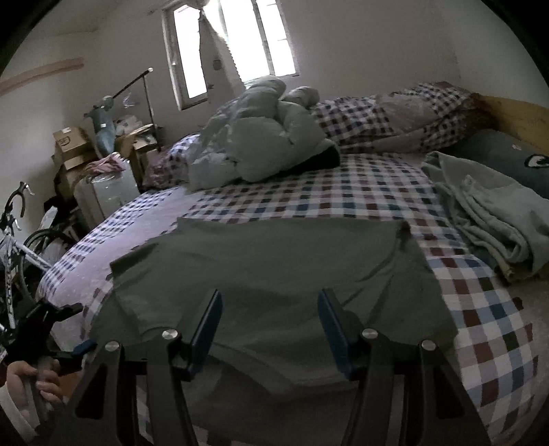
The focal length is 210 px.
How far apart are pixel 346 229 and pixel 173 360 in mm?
308

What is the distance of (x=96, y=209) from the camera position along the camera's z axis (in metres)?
1.00

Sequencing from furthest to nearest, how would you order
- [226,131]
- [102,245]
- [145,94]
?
[145,94]
[226,131]
[102,245]

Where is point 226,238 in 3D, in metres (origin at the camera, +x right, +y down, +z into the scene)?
(-0.075, 0.002, 0.355)

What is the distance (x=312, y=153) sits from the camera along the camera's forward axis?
607mm

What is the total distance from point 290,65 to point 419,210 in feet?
4.44

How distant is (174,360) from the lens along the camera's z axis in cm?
6.2

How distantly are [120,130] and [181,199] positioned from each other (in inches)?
52.13

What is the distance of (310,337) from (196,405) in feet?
0.40

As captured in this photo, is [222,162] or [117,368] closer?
[117,368]

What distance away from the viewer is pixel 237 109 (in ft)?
1.98

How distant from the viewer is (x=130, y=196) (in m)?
1.23

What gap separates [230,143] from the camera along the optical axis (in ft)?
2.07

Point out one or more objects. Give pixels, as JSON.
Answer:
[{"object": "checked bed", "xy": [480, 329]}]

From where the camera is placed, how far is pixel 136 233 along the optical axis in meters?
0.55

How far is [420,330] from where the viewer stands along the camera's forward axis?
148 millimetres

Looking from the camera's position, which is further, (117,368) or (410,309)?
(410,309)

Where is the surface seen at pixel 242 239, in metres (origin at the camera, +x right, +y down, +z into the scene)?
(-0.047, 0.003, 0.347)
